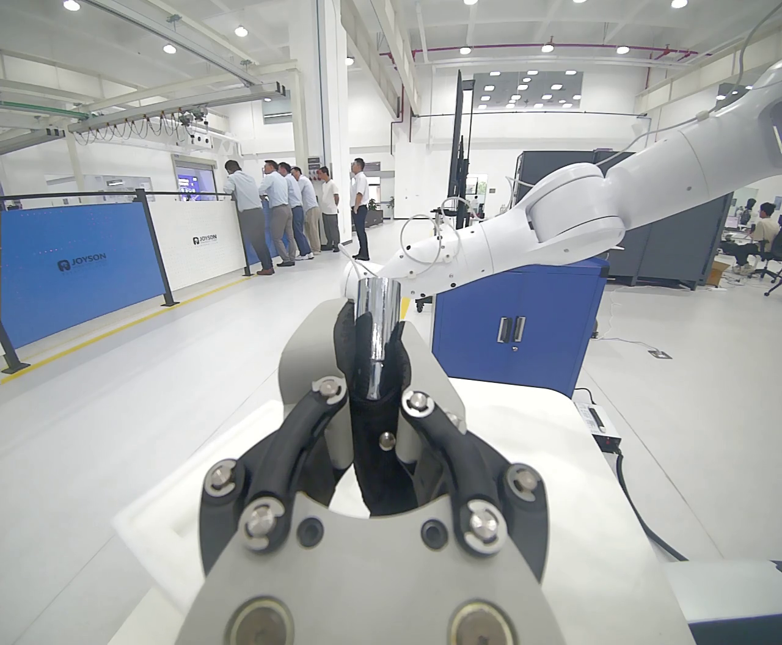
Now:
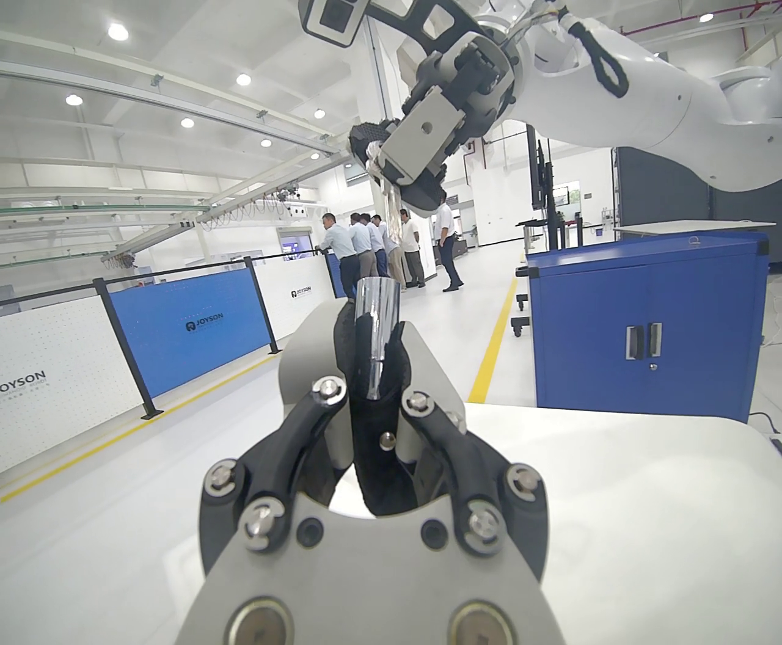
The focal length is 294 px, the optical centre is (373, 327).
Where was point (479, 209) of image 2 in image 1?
[399, 182]
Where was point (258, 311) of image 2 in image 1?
[151, 256]
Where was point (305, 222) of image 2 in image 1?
[208, 154]
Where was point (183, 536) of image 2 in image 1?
[79, 499]
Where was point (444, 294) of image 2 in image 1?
[355, 261]
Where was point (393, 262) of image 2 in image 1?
[310, 222]
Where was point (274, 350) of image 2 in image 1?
[168, 302]
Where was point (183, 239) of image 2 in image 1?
[48, 149]
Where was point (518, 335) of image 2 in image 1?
[420, 310]
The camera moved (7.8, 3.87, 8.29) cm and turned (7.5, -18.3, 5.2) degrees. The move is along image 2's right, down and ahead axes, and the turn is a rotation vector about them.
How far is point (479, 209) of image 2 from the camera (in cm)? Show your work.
Same point in image 1: (399, 182)
Lens distortion: small
Without the rotation = (399, 182) rotated by (-7.5, 18.3, -5.2) degrees = (483, 213)
Shift in x = 483 − 479 = 4 px, too small to triangulate
Depth ≈ 673.0 cm
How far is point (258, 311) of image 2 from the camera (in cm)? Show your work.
Same point in image 1: (151, 256)
Lens distortion: too large to triangulate
Depth ≈ 334.1 cm
